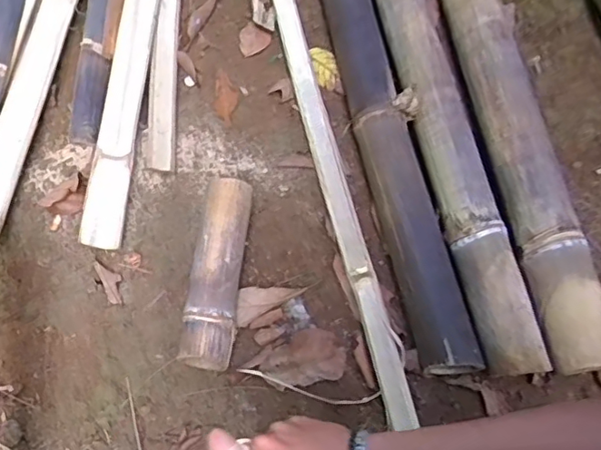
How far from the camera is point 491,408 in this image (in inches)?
29.85

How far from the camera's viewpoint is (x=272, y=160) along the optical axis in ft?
2.789

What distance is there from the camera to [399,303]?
2.568 ft

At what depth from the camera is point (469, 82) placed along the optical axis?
3.003 ft

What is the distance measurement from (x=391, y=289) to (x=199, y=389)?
0.296m

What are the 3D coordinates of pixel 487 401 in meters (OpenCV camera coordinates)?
(0.229, 0.229, 0.759)

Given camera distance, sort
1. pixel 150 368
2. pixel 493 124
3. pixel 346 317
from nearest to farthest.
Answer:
pixel 150 368 → pixel 346 317 → pixel 493 124

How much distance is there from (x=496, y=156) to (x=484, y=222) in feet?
0.406

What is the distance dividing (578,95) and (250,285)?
0.572m

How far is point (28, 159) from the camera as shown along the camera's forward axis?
2.436 feet

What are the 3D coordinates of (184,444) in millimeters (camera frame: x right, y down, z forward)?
(-143, 275, 657)

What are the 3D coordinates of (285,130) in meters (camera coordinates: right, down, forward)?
(-0.030, -0.138, 0.879)

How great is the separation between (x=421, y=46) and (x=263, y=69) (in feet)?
0.738

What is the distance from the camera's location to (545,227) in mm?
795

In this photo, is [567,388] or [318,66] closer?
[567,388]

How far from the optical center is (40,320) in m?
0.672

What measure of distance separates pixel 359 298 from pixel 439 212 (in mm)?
159

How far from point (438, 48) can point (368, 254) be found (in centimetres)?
33.0

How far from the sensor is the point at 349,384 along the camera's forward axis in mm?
741

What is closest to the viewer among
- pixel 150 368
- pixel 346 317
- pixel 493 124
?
pixel 150 368

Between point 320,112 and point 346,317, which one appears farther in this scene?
point 320,112

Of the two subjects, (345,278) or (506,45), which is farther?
(506,45)

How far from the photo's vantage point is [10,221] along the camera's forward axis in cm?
69.7
